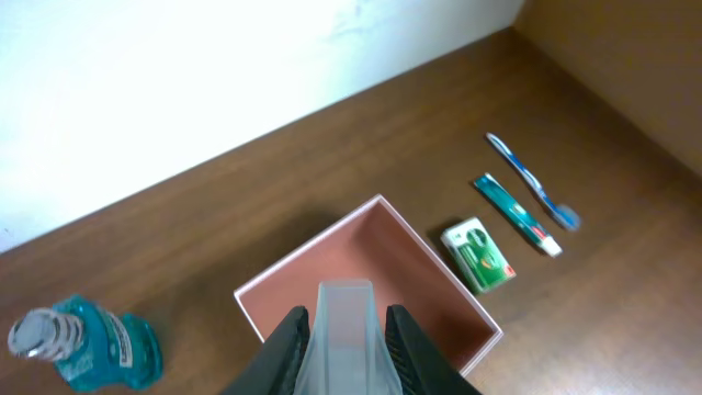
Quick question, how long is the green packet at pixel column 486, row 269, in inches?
3.5

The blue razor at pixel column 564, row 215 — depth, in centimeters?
51.5

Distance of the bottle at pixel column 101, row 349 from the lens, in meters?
0.291

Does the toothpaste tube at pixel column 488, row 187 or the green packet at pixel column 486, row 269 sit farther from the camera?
toothpaste tube

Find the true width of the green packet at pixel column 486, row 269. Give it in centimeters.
5.7

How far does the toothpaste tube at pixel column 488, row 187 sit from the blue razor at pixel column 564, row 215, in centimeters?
11.4

